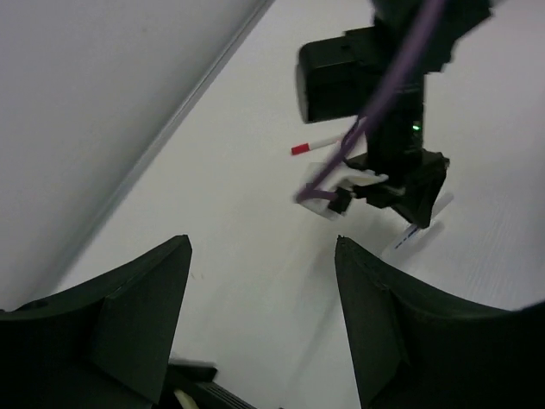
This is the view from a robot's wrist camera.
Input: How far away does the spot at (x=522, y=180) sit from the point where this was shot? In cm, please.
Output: Approximately 45.3 cm.
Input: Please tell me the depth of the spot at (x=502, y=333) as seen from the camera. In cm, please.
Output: Looks like 4.4 cm.
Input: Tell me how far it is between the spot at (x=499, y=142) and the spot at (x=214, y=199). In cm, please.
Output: Approximately 44.9 cm.
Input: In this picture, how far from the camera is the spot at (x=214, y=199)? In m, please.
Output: The camera is 0.579 m from the spot at (x=214, y=199).
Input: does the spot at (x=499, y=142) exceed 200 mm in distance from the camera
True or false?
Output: True
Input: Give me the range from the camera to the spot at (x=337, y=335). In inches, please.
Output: 17.0 in.
